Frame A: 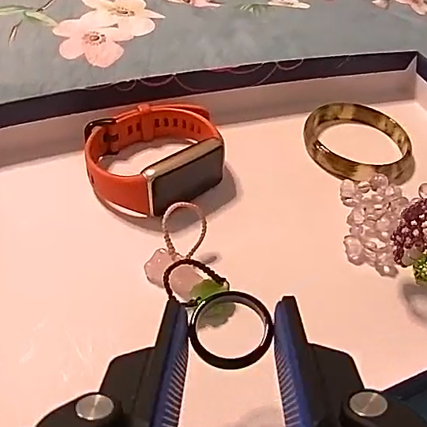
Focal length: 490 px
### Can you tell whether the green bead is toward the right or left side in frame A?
right

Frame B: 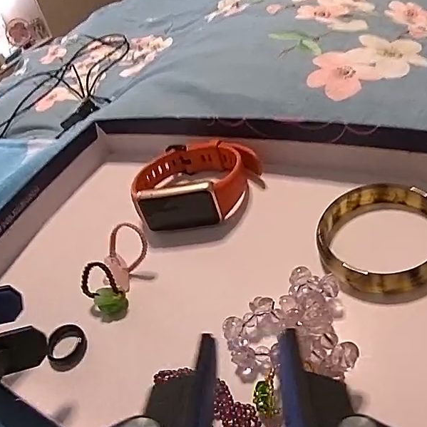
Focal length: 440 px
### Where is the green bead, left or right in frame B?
left

